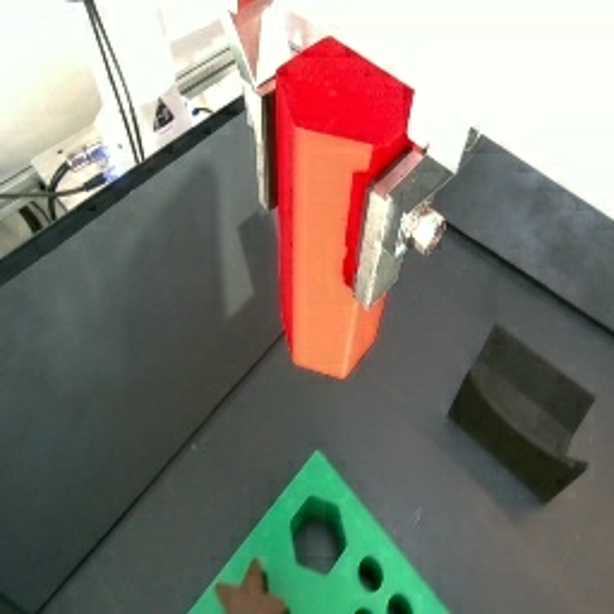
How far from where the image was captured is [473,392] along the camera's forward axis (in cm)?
40.2

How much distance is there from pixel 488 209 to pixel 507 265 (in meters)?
0.069

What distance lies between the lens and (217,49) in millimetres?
946

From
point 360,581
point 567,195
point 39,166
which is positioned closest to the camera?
point 360,581

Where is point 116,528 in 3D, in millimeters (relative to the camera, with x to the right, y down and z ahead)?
(-195, 175, 395)

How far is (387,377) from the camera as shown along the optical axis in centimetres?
47.7

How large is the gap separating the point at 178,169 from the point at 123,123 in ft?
0.646

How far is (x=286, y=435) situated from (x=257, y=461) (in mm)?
40

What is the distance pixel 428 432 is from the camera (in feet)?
1.448

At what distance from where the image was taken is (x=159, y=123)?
0.565 m

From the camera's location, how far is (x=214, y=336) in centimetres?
45.3

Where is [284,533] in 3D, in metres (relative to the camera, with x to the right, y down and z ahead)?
(-0.014, 0.155, 0.344)

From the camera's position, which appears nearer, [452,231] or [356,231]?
[356,231]

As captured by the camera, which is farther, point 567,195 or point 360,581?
point 567,195

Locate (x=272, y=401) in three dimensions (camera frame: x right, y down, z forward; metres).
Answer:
(-0.034, 0.085, 0.464)

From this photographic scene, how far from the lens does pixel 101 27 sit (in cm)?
46.5

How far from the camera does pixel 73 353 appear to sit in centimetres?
37.3

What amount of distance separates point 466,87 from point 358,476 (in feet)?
1.268

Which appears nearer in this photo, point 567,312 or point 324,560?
point 324,560

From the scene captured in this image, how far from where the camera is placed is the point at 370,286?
0.116 metres

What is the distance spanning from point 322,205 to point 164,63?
0.536m

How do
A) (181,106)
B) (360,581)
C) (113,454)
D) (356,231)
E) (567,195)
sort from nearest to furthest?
(356,231), (360,581), (113,454), (567,195), (181,106)

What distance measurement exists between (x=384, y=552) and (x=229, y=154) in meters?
0.371
